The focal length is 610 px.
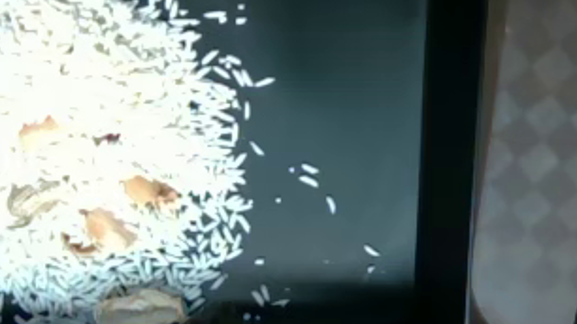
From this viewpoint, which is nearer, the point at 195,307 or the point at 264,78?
the point at 264,78

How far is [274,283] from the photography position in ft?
0.74

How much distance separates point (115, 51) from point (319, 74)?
6.5 cm

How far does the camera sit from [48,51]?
0.21 m

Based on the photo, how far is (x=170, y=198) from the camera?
0.22 metres

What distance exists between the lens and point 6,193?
218 millimetres

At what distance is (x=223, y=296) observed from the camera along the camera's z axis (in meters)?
0.23

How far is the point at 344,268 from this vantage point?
224 millimetres

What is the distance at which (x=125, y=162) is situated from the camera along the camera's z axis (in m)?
0.21

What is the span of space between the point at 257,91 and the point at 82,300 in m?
0.09

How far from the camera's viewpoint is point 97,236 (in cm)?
22.0

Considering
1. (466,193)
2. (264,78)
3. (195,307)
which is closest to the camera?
(466,193)

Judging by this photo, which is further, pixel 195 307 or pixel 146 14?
pixel 195 307

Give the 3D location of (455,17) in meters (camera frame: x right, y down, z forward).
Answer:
(0.053, -0.046, 0.187)

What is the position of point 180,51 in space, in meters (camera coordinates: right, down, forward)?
(-0.034, -0.036, 0.206)

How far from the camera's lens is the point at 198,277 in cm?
22.6

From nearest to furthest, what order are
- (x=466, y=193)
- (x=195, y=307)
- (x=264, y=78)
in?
(x=466, y=193), (x=264, y=78), (x=195, y=307)

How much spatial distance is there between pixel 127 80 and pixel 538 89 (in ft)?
0.46

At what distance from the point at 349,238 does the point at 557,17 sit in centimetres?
10.8

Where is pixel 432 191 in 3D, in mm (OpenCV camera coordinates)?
(51, 10, 212)

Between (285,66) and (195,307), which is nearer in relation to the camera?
(285,66)
